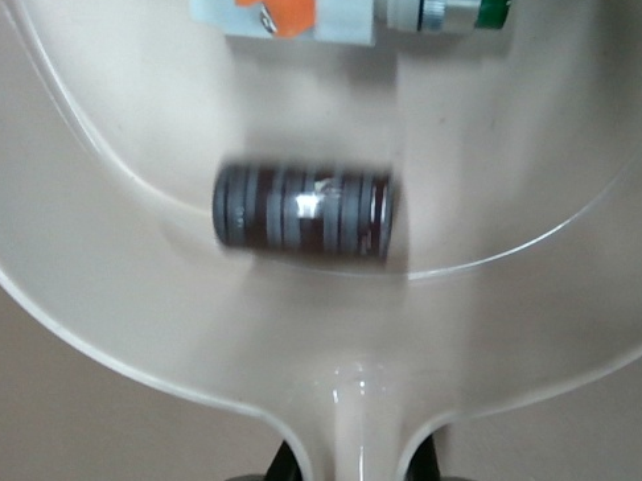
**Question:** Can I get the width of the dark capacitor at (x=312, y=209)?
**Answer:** 28 millimeters

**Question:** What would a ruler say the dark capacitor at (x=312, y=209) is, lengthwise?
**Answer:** It comes to about 56 millimeters.

